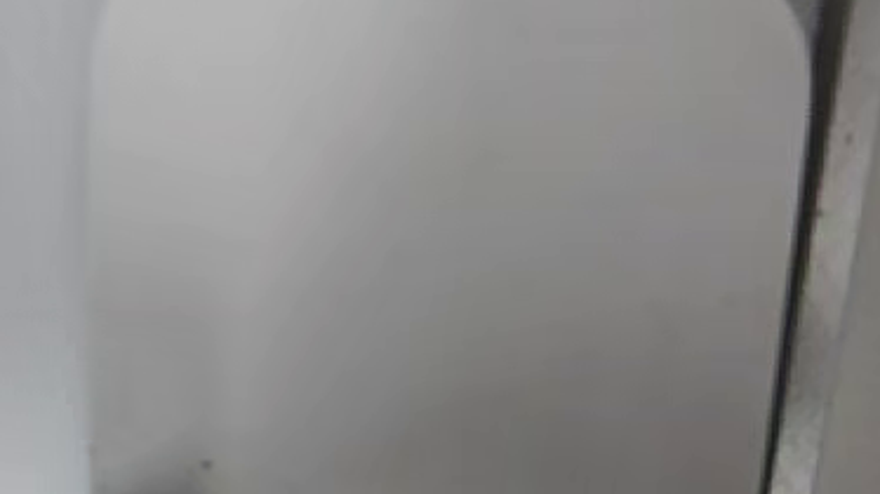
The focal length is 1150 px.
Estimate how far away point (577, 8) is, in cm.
9.2
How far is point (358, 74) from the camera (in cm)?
9.4
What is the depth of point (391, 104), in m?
0.094
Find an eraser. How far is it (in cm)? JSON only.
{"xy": [424, 455], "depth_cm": 10.0}
